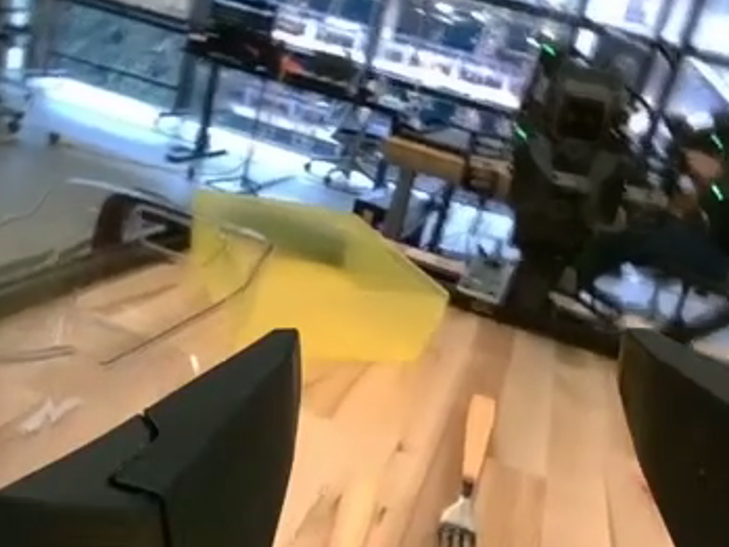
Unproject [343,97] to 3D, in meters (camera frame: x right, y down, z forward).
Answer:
(-0.138, -1.205, 4.582)

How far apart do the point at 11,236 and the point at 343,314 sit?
2.583 metres

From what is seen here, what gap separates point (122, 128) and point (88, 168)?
3.396 ft

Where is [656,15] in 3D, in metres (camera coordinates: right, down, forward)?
(1.939, -1.709, 4.299)

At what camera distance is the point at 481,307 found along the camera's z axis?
2.519ft

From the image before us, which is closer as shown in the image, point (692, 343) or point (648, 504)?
point (648, 504)

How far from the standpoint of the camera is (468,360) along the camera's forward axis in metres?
0.636

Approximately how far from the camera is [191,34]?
4704mm

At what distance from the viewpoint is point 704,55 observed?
4304mm

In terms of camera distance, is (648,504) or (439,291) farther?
(439,291)

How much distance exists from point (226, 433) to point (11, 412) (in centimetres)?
38.3

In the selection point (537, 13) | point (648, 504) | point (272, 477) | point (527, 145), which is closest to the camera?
point (272, 477)

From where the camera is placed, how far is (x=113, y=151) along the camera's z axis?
14.145 feet

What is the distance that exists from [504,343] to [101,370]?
1.303ft

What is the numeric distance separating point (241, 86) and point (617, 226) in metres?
4.476

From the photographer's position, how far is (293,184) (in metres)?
4.633

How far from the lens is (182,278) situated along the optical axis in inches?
25.62

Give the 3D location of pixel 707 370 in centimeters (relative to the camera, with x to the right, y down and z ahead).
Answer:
(4.4, 1.3, 8.6)

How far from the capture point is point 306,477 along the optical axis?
41.4cm

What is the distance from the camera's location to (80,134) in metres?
4.474

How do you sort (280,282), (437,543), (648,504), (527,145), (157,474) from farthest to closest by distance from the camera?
(280,282) → (527,145) → (648,504) → (437,543) → (157,474)

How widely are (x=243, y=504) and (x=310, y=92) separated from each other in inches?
187.11

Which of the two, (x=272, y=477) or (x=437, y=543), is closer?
(x=272, y=477)
